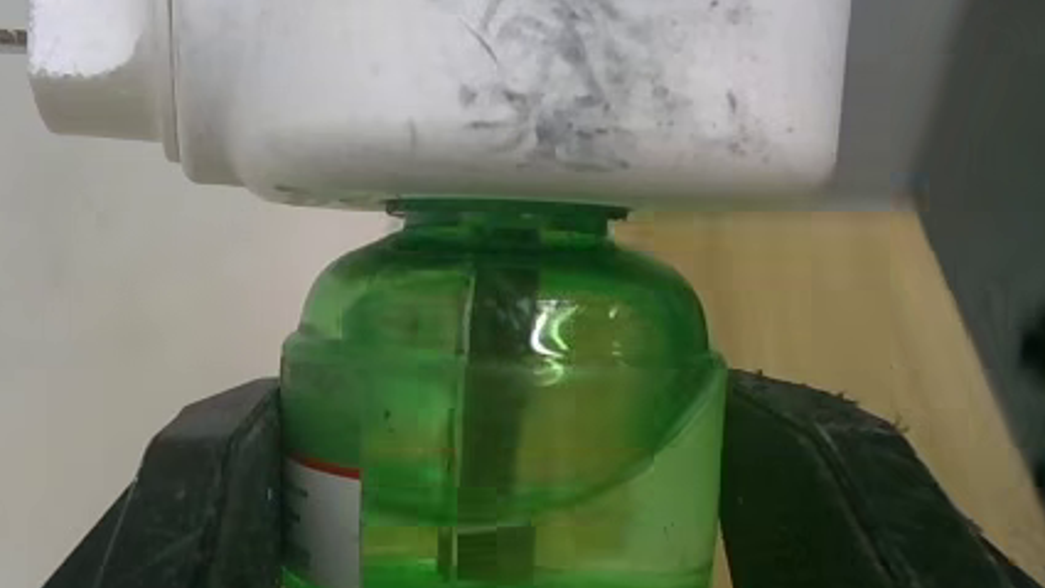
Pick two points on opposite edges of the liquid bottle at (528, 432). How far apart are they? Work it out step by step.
Actual span ≈ 4.0 cm
Endpoints: (281, 421), (720, 441)
Apparent span = √((720 - 281)² + (441 - 421)²) = 439 px
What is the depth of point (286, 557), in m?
0.092
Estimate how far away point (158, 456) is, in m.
0.080
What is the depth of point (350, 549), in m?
0.084
